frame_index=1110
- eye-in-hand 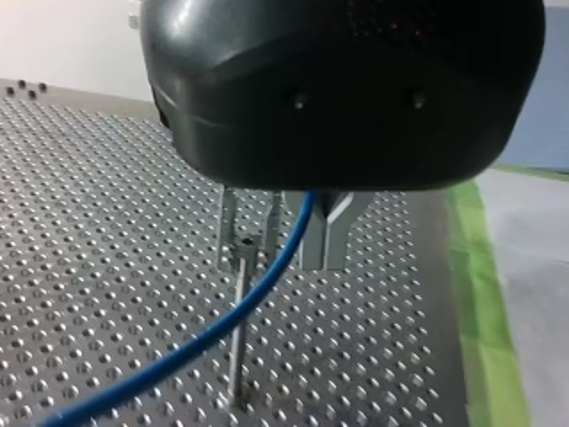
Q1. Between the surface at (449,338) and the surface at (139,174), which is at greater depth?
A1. the surface at (139,174)

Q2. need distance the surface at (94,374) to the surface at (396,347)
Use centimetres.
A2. roughly 21cm

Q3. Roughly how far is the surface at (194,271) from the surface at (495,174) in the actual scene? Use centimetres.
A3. roughly 43cm

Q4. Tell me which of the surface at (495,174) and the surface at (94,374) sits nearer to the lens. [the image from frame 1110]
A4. the surface at (94,374)

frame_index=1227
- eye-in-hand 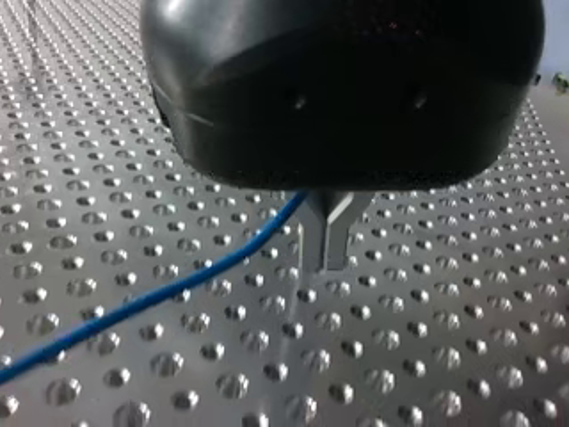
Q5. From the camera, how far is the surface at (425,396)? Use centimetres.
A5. roughly 16cm

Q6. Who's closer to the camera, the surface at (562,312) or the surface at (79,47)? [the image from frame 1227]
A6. the surface at (562,312)

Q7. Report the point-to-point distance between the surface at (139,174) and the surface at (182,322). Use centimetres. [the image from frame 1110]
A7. roughly 23cm

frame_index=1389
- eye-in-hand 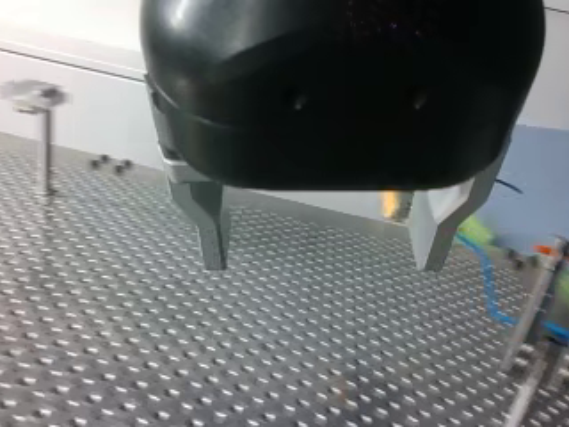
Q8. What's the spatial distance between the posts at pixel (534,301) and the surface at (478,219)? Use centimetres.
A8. roughly 59cm

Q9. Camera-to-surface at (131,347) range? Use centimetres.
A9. roughly 36cm

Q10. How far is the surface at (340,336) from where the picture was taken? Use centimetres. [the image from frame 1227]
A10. roughly 18cm

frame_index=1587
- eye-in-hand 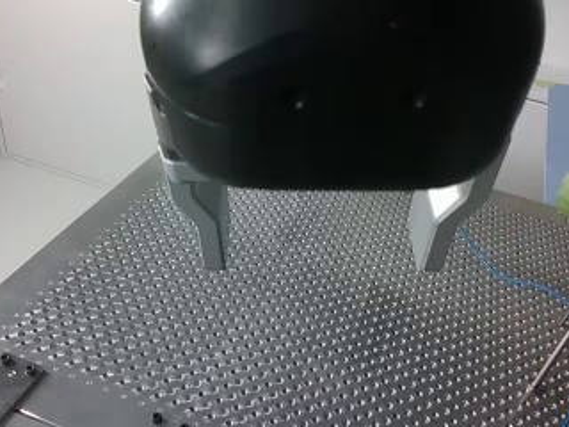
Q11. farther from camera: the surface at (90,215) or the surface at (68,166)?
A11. the surface at (68,166)

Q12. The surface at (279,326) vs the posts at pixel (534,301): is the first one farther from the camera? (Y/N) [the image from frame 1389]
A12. Y

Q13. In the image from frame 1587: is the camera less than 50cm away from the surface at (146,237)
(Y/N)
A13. N

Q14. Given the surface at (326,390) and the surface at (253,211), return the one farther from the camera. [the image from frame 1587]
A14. the surface at (253,211)

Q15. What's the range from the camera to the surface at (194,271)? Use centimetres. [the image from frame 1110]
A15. roughly 45cm

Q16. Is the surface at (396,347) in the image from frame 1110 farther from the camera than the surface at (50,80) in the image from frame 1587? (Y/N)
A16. N

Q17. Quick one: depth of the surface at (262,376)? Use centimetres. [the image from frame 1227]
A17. roughly 16cm

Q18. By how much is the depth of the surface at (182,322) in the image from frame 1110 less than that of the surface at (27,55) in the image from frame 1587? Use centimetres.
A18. 139cm

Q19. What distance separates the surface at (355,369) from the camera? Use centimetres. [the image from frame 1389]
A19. roughly 39cm

